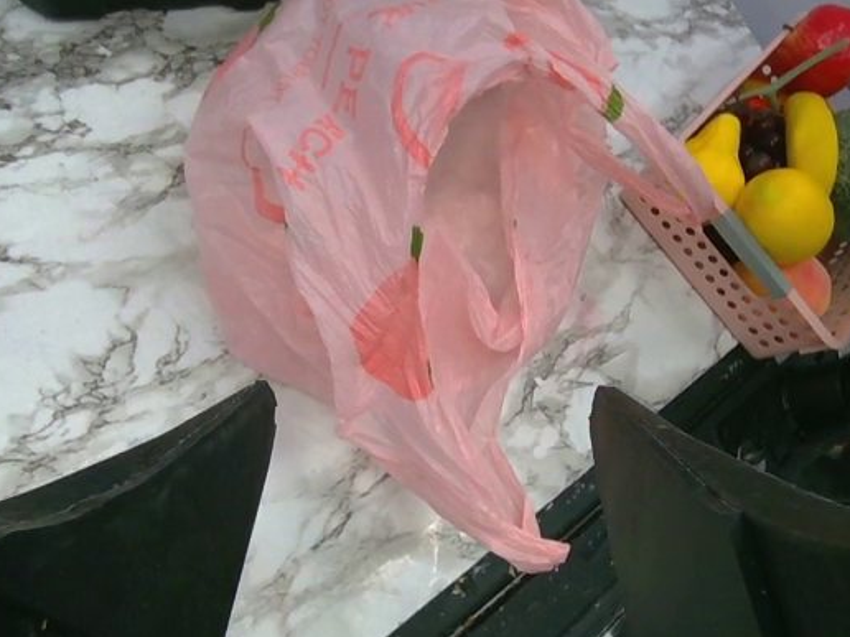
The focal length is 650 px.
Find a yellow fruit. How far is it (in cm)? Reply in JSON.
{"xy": [781, 206], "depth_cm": 46.6}
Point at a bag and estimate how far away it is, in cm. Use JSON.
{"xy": [401, 162], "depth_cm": 30.0}
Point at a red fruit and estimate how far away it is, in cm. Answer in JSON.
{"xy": [826, 25], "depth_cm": 55.9}
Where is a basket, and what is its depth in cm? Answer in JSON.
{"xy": [771, 326], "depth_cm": 52.7}
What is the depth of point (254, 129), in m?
0.303
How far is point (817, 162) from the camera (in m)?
0.508
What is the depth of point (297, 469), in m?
0.378
